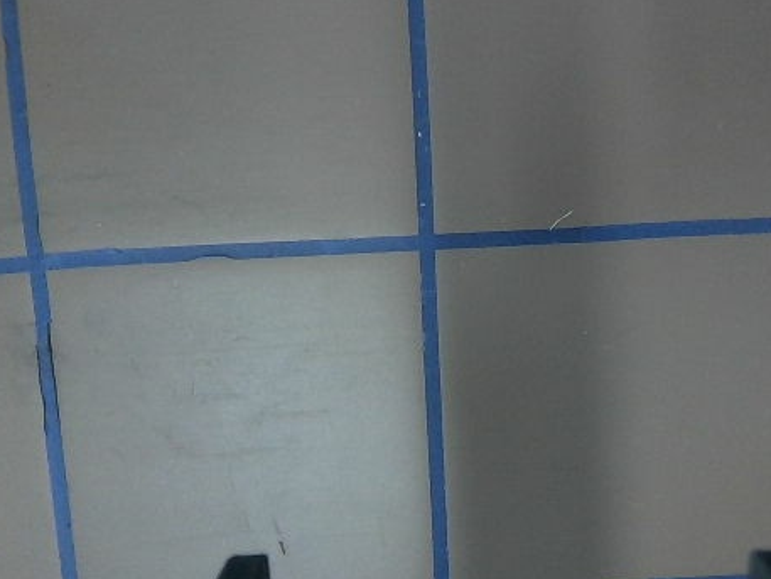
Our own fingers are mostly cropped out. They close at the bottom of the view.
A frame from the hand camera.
Prompt: Work out where to send the fingers, relative to themselves, to reach the grid lines @ (420,237). Answer in centimetres. Leave out the unit. Positive means right and up and forward.
Response: [-2.7, 5.5, 33.5]

